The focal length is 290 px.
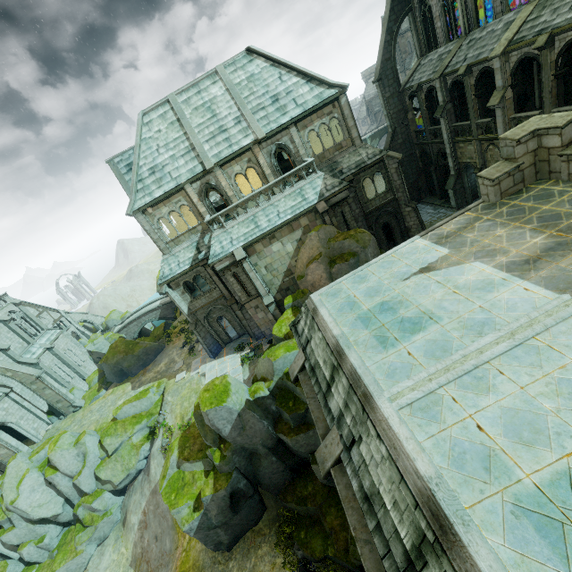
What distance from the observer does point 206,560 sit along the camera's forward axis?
1634 cm

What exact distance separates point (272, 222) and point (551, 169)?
1528 cm

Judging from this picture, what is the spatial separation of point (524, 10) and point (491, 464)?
27.7 metres

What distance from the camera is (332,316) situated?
8.80 m

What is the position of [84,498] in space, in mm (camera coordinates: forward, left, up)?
(24281, 17111, -18021)

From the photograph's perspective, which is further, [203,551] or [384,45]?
[384,45]

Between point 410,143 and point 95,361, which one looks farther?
point 95,361

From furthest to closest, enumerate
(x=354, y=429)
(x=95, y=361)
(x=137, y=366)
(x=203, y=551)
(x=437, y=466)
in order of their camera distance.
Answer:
1. (x=95, y=361)
2. (x=137, y=366)
3. (x=203, y=551)
4. (x=354, y=429)
5. (x=437, y=466)

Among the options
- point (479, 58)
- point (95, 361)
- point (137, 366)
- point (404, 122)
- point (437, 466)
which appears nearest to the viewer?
point (437, 466)

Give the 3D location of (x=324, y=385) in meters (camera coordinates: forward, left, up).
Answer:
(8.41, -1.14, -2.93)

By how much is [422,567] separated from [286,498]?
14.2 meters

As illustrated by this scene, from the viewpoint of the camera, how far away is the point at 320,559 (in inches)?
550

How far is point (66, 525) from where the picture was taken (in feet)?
83.5

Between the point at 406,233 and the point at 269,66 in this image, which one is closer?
the point at 269,66

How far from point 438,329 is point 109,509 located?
31.3 m

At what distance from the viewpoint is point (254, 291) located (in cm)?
2317

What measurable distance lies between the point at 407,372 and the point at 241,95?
78.4 ft

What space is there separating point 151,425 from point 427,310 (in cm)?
2500

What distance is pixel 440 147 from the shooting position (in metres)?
28.4

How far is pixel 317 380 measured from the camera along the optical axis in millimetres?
8945

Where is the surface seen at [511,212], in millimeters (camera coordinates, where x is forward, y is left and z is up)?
(8859, -6991, 2284)

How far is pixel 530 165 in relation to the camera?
934 cm

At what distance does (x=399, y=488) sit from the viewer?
197 inches
